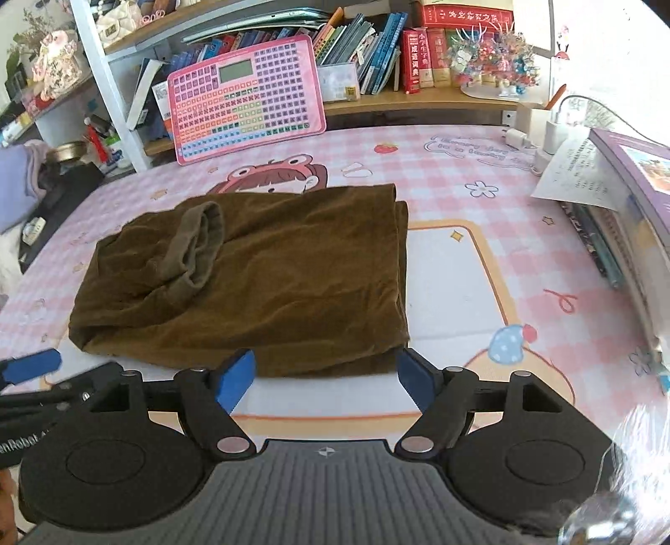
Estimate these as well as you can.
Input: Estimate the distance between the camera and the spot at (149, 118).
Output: 23.3 inches
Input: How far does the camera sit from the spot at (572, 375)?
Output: 6.8 inches
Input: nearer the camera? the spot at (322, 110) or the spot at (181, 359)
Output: the spot at (181, 359)
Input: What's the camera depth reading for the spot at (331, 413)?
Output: 7.8 inches
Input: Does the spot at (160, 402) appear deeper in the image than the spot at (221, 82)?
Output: nope
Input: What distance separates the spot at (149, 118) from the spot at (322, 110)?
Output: 16.8 inches
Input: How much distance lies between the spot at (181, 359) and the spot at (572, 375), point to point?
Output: 12.2 inches
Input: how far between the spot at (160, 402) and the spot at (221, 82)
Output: 24.8 inches
